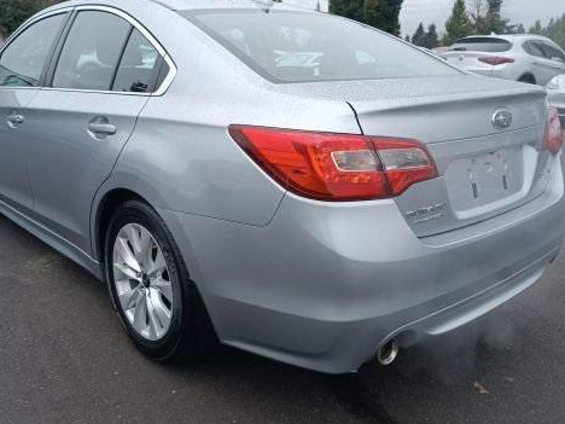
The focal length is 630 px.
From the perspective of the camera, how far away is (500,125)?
243 cm

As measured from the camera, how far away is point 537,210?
2.60 metres

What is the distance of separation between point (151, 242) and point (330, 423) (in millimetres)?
999

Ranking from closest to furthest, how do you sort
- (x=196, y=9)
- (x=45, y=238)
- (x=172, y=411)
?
(x=172, y=411) → (x=196, y=9) → (x=45, y=238)

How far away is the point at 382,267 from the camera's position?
2020 millimetres

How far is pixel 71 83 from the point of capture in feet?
10.6

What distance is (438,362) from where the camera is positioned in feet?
9.21

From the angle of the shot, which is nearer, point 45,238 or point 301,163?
point 301,163

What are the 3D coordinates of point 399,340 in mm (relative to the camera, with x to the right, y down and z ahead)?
(401, 440, 2198)

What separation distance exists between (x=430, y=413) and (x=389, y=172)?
3.31 ft

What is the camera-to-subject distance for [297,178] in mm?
2019

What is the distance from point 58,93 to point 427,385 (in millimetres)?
2286

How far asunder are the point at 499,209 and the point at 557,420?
0.82 meters

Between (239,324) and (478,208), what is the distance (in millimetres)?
973

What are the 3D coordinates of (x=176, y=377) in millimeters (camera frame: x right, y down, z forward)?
(-440, 688, 2649)

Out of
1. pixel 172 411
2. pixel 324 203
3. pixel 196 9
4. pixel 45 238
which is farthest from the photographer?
pixel 45 238

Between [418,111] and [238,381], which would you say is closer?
[418,111]

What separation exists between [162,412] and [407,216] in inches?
47.0

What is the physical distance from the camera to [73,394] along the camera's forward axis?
8.28 feet

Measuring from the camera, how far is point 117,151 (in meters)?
2.65

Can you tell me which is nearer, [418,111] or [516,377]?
[418,111]

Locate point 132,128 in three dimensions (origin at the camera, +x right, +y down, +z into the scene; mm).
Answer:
(-621, -344, 2608)

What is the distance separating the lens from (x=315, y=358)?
2154mm
